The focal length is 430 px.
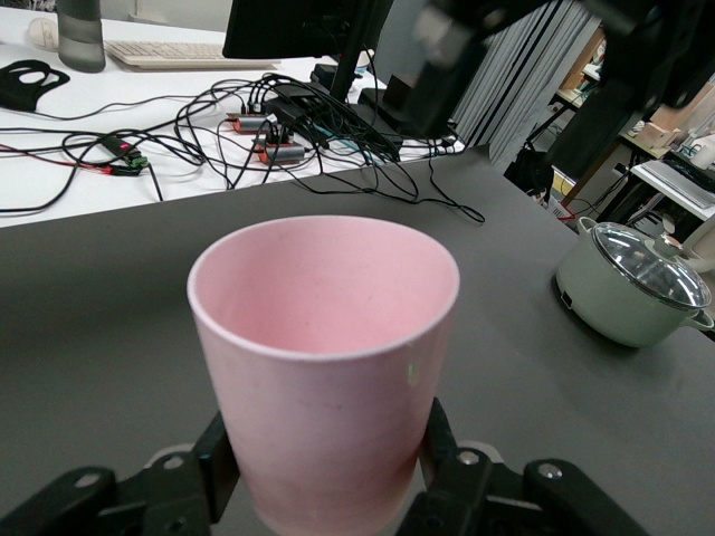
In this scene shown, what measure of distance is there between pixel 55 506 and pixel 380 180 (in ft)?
3.031

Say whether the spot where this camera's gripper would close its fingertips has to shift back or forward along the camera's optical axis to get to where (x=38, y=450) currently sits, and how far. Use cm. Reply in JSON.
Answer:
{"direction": "forward", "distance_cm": 23.0}

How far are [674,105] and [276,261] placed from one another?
0.274 m

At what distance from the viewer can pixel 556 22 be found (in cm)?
110.2

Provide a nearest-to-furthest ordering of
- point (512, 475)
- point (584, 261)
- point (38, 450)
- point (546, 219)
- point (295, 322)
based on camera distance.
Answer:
1. point (512, 475)
2. point (295, 322)
3. point (38, 450)
4. point (584, 261)
5. point (546, 219)

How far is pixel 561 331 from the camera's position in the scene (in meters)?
0.819

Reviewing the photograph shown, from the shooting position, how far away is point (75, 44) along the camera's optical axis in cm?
84.3

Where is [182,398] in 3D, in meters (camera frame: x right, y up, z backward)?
(-0.197, -0.138, -0.475)

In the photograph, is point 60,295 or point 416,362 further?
point 60,295

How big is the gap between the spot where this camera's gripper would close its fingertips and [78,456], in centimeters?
36.5

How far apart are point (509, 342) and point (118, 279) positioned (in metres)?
0.609

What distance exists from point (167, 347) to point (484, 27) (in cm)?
46.2

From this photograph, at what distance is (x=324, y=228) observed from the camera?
141 millimetres

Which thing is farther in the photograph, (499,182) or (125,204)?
(499,182)

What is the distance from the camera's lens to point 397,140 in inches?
43.80

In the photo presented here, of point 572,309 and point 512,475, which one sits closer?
point 512,475

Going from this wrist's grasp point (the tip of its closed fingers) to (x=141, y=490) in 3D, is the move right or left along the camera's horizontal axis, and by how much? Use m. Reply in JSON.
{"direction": "left", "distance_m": 0.043}

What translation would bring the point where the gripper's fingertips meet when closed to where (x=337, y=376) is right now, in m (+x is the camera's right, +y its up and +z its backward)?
(0.006, 0.042, 0.081)

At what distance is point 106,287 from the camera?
53.9 cm

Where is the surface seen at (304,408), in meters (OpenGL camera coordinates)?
(-0.011, -0.027, -0.087)

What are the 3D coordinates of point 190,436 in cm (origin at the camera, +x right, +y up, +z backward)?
(-17.9, -17.1, -45.0)

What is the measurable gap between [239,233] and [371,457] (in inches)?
2.83

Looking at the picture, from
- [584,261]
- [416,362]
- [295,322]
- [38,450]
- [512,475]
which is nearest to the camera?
[416,362]

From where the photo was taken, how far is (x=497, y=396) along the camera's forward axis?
25.33 inches

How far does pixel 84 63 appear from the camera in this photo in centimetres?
86.5

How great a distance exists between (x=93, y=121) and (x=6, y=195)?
0.805ft

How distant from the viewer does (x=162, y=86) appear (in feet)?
3.088
